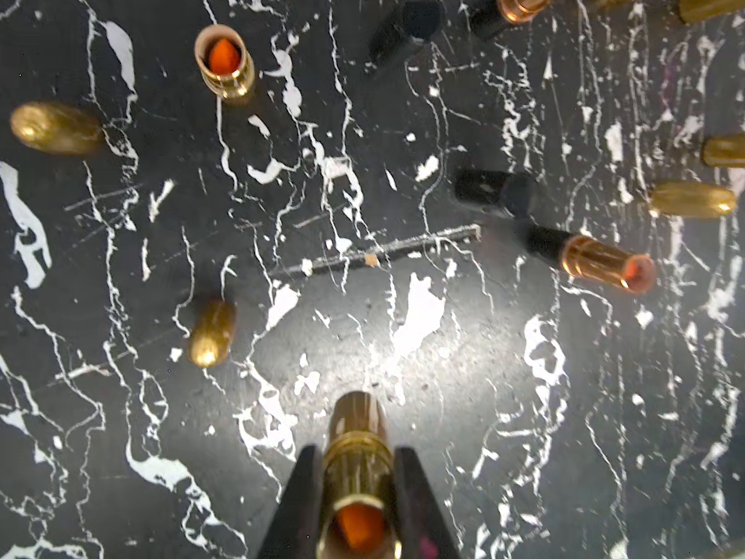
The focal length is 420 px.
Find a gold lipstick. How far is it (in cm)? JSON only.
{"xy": [358, 491], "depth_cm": 7.8}
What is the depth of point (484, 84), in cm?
21.7
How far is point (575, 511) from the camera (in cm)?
26.9
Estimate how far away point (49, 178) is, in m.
0.18
